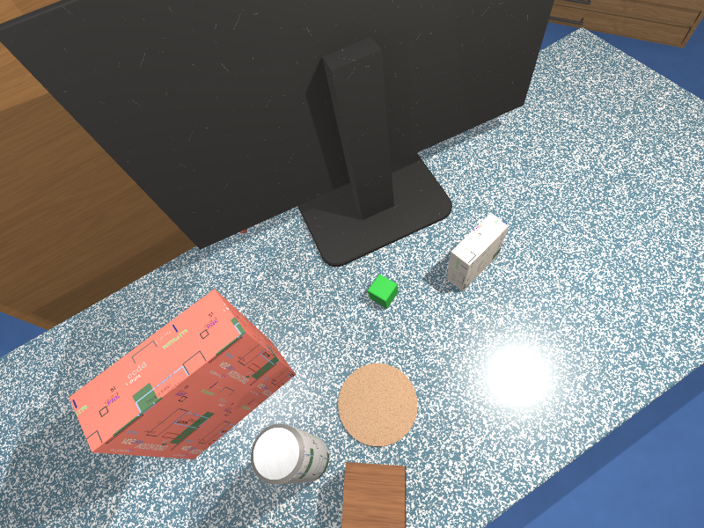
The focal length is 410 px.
The cube near 383,290 is at a depth of 562 millimetres.
From the camera, the coaster near 377,405 is more distant than the box near 182,385 by 139 millimetres.
The distance between the lens and the surface at 260,124 is 453 millimetres.
The z-distance from the camera to the surface at 138,423 is 377 millimetres.
